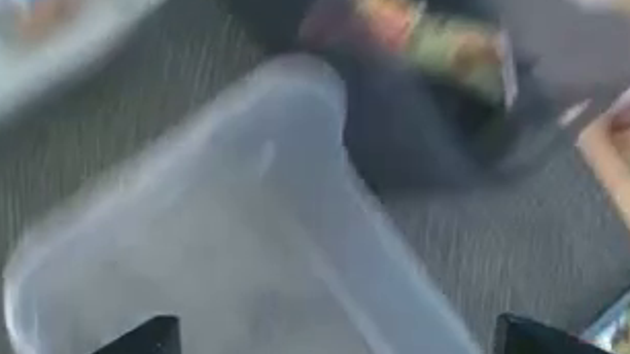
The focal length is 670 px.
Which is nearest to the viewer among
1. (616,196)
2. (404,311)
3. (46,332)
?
(46,332)

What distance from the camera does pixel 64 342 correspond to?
0.257 metres

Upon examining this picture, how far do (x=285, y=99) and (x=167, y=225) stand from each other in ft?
0.260

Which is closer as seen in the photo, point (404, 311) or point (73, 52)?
point (73, 52)

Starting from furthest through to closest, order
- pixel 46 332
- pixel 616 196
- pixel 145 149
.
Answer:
pixel 616 196 → pixel 145 149 → pixel 46 332

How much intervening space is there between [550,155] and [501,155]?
0.056 m

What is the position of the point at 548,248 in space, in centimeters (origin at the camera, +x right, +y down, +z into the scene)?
(13.6, 4.3, 40.4)

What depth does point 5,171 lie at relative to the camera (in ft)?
0.861

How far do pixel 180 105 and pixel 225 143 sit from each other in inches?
1.05

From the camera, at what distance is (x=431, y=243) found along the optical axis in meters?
0.364

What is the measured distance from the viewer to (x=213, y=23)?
1.047ft

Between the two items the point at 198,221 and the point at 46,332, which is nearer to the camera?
the point at 46,332

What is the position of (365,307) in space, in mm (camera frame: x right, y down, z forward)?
(24, 66, 333)

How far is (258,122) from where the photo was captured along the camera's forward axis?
1.003ft

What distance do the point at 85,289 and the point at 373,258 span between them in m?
0.148

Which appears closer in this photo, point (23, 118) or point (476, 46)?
point (23, 118)

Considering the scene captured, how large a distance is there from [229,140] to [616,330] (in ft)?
0.830

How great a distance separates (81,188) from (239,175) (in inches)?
2.95

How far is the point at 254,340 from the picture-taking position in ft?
0.976

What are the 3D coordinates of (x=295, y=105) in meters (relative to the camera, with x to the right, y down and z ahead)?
(-0.010, -0.033, 0.319)

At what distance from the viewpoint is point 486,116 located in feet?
1.248

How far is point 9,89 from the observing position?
0.258 m

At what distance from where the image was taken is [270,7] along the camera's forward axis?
0.296 m
